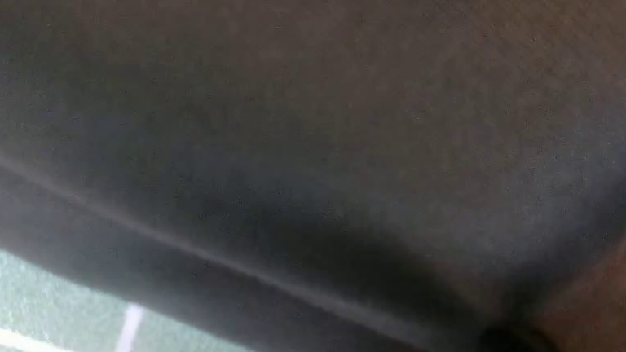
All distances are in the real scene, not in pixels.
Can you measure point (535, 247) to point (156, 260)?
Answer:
roughly 6.0 cm
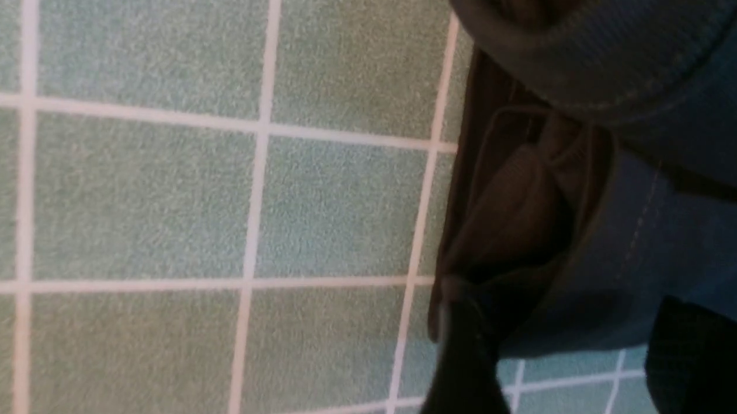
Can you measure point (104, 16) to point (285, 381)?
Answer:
roughly 9.8 cm
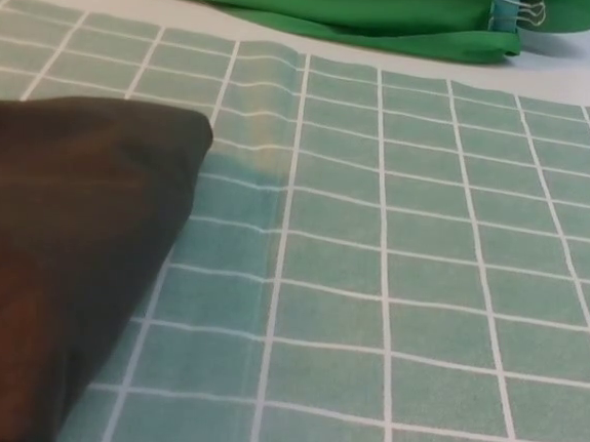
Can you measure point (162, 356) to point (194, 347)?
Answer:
roughly 1.3 cm
